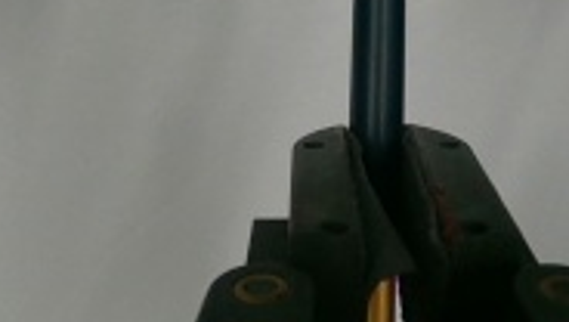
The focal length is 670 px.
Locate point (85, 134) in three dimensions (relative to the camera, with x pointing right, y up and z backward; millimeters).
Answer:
(-61, 8, -209)

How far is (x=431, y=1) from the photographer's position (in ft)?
0.63

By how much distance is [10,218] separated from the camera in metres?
0.22

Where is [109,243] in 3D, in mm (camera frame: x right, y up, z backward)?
(-56, -26, -217)

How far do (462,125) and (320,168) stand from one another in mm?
114

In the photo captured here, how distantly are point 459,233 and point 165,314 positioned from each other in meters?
0.16

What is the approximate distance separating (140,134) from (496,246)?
0.15 meters

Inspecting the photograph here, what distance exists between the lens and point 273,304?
0.07 m

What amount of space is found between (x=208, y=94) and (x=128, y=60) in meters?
0.03

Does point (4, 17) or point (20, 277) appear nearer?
point (4, 17)

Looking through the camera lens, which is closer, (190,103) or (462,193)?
(462,193)

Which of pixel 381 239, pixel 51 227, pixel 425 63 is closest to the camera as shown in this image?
pixel 381 239

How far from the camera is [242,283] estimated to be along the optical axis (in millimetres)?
74

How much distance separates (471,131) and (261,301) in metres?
0.14

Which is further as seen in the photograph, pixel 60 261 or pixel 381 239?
pixel 60 261

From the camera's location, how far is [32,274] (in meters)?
0.22

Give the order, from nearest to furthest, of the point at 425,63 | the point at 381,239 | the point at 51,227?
the point at 381,239 < the point at 425,63 < the point at 51,227

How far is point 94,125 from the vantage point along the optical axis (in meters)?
0.21

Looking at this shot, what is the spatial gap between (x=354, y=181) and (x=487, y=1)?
118 millimetres

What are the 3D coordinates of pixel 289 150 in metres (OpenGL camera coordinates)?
(0.002, 0.003, -0.205)

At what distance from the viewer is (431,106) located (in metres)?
0.20

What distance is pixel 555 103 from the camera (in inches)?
7.69

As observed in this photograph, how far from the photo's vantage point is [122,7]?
0.20 metres
